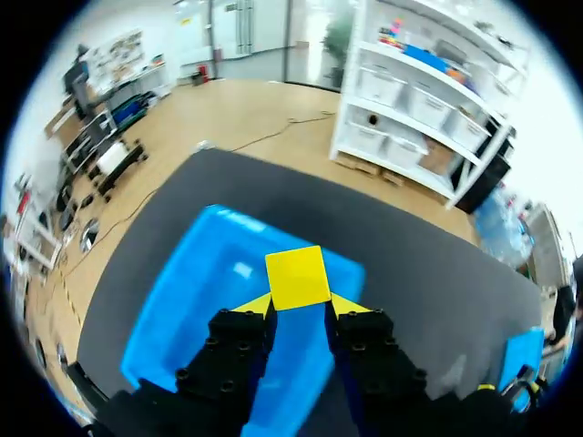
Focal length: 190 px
The camera depth at the spot at pixel (251, 320) is 8cm.
Of the yellow cube at (299, 277) and the spot at pixel (303, 335), the one nearer the lens is the yellow cube at (299, 277).
The distance separating the yellow cube at (299, 277) and the spot at pixel (261, 155) is roughly 151cm.
Comparing how far the spot at pixel (239, 215) and the spot at pixel (184, 166) are from the camera, the nearer is the spot at pixel (239, 215).
From the lens, the spot at pixel (177, 360) is about 15cm away.
From where the picture was taken, the spot at pixel (261, 155) is about 146cm away.
Looking through the camera, the spot at pixel (222, 94) is about 219cm away.
The spot at pixel (184, 166) lies at a distance from the spot at pixel (222, 94) of about 274cm.
